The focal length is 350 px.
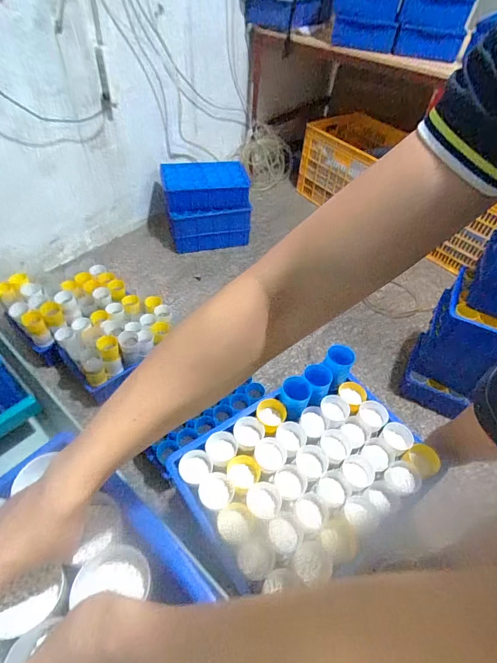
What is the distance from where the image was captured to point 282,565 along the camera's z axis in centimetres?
58.1

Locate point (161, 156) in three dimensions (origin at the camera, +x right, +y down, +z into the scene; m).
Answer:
(-0.417, -0.832, 1.722)

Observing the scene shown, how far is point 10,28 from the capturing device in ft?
3.492

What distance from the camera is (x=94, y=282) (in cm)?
136.7

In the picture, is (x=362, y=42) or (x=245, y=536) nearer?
(x=245, y=536)

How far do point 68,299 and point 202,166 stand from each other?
2.982 ft

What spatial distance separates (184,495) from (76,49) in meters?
1.439

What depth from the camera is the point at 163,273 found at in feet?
5.343

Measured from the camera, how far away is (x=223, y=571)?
566mm

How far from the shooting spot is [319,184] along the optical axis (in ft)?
6.706

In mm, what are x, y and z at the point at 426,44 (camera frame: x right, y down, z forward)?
(763, -1225, 1560)

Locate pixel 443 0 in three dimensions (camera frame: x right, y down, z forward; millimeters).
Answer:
(783, -1325, 1469)

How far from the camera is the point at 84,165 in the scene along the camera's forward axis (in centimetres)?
147.8

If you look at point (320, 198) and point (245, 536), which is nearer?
point (245, 536)

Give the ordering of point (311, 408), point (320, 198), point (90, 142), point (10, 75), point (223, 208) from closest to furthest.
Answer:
point (311, 408)
point (10, 75)
point (90, 142)
point (223, 208)
point (320, 198)

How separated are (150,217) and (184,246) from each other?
28.6cm

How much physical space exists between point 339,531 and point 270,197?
77.65 inches

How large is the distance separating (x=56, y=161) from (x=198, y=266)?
680mm

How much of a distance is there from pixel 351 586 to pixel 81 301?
131.0 cm

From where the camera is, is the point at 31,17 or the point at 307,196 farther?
the point at 307,196

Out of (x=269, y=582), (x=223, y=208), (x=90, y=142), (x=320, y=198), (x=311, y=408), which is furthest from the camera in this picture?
(x=320, y=198)

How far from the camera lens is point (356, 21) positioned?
1438 mm

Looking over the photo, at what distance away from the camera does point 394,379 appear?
4.122ft
